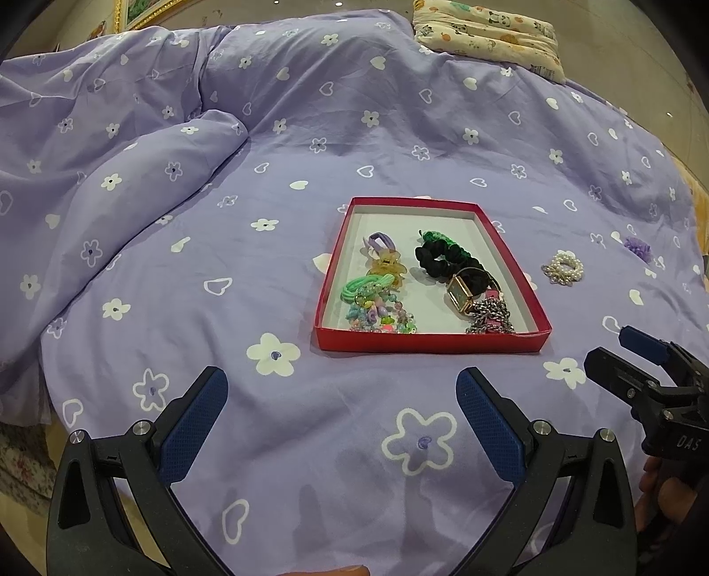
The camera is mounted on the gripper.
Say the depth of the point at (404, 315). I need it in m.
0.252
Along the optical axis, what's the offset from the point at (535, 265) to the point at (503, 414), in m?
-0.238
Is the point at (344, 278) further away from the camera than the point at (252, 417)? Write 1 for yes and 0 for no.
1
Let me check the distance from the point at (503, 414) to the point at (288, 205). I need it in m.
0.455
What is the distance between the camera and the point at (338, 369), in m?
0.207
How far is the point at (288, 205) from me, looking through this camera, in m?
0.457
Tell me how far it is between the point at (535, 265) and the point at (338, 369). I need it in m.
0.304
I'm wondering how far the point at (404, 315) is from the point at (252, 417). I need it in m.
0.160
